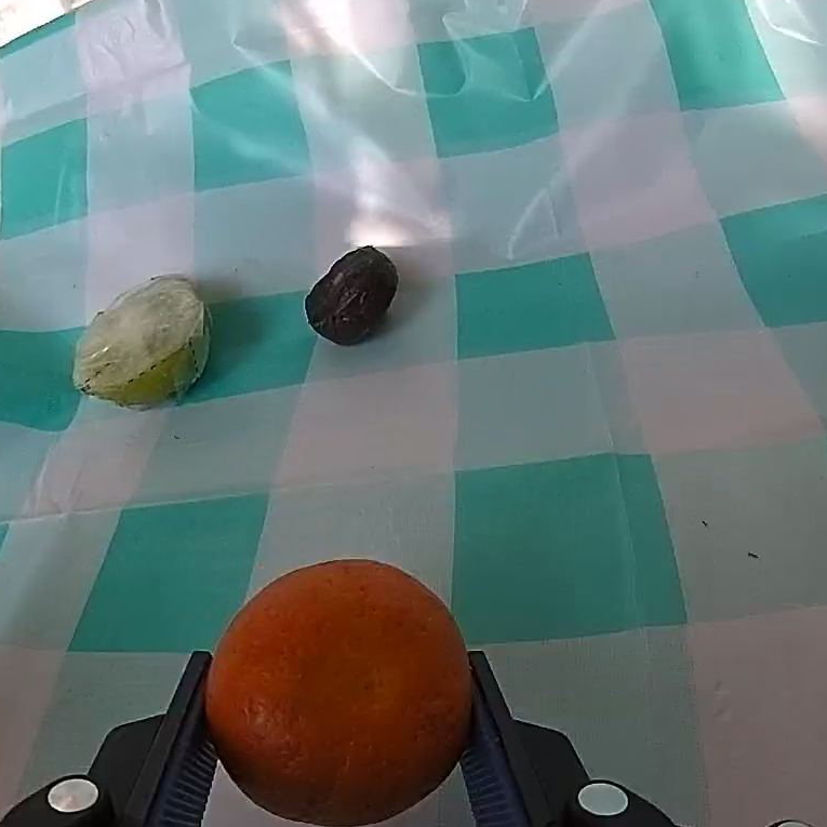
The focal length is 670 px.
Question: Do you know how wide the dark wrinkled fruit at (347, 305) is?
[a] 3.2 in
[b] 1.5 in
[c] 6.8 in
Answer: [b] 1.5 in

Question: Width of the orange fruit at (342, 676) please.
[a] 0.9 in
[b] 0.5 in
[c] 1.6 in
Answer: [c] 1.6 in

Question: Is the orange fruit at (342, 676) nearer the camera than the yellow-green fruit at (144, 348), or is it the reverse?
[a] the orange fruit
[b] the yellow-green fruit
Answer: [a] the orange fruit

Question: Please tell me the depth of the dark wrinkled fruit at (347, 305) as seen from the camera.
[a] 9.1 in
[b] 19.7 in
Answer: [a] 9.1 in

